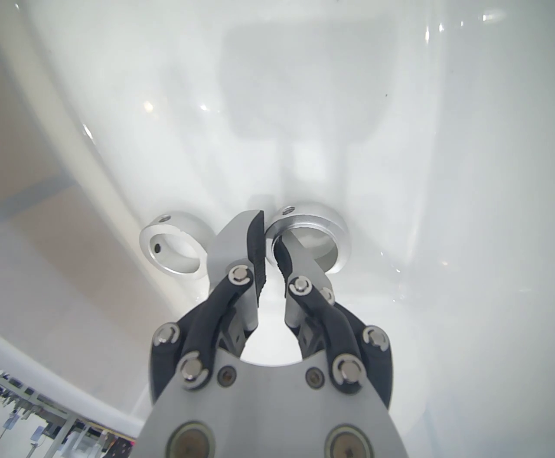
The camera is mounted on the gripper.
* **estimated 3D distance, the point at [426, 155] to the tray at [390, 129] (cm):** 2.1
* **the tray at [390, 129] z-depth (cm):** 8.7
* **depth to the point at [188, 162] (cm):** 11.6
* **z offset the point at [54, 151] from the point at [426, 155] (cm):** 3.3
